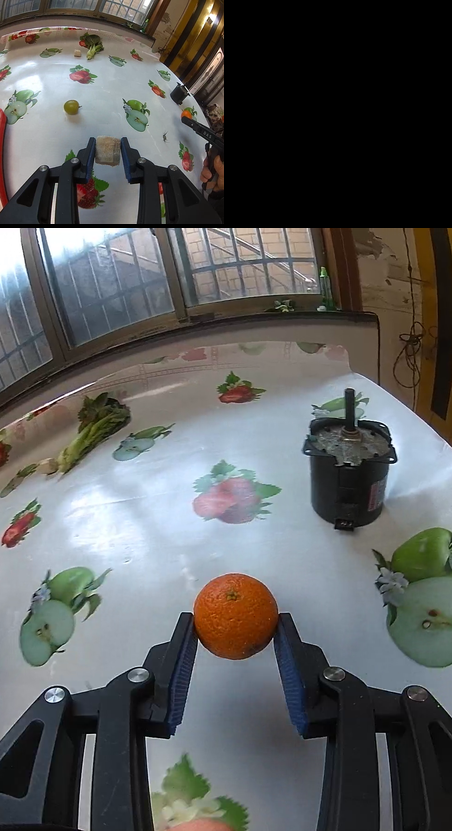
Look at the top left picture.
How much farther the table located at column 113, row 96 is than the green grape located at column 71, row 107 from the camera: 8.0 cm.
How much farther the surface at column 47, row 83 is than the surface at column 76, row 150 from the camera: 5.9 cm.
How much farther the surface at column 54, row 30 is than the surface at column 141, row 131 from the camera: 5.3 cm.
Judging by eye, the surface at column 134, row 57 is 47.9 cm from the camera.
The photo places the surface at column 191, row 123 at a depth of 20.9 cm.
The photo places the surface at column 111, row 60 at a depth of 36.8 cm.
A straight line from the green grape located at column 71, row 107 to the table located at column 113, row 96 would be 11.1 cm long.
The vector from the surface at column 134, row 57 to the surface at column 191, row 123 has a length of 41.3 cm.
